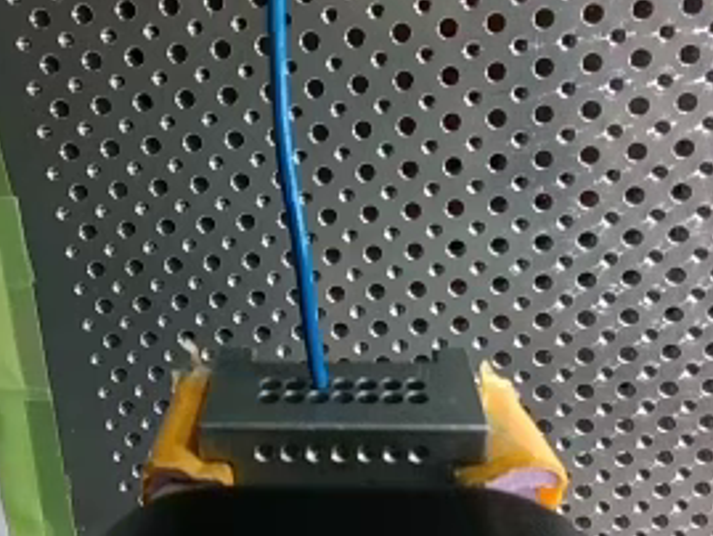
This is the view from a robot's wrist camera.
> At what distance from the camera does the spot at pixel <104, 115> appear?
372 millimeters
> what is distance of the spot at pixel <353, 155> to the camera
371 millimeters
> Give me the range from the camera to the spot at pixel <202, 213>.
386 millimeters
> please estimate depth for the spot at pixel <223, 277>
397 millimeters
> What's the length of the vector from the spot at pixel <711, 380> to the spot at pixel <353, 155>?
212 millimeters
